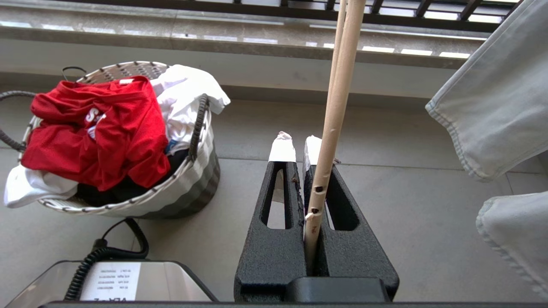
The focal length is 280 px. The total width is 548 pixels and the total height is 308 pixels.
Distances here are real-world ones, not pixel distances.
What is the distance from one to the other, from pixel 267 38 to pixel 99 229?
2.437 ft

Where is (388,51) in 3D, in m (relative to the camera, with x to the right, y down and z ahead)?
(0.324, -0.289, 0.788)

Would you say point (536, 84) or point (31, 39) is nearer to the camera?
point (536, 84)

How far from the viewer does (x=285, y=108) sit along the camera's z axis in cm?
101.1

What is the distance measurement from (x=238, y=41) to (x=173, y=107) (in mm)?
317

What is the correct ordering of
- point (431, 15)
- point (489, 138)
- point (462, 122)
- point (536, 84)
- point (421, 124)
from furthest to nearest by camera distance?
point (421, 124) > point (431, 15) > point (462, 122) > point (489, 138) > point (536, 84)

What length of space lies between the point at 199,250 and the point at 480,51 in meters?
0.788

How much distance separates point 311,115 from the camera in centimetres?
100.2

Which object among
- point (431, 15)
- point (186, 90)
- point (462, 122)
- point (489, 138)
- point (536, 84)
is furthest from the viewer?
point (431, 15)

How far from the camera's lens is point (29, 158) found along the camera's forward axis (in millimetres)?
509

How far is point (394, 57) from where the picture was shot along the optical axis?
798 mm

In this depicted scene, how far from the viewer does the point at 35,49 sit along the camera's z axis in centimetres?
83.0

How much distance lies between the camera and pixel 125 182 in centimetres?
54.3

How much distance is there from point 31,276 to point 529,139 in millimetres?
1150

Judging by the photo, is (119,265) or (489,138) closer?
(489,138)

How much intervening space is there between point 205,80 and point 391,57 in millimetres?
534

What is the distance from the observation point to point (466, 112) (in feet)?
1.619

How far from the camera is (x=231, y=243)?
0.816m

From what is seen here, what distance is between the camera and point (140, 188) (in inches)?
21.40

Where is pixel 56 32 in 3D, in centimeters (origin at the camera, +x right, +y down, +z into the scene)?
(-60.5, -33.5, 76.8)

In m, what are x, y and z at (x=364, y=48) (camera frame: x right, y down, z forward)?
(0.252, -0.295, 0.785)

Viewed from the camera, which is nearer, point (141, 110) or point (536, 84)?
point (536, 84)

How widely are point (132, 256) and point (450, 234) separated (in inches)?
35.72
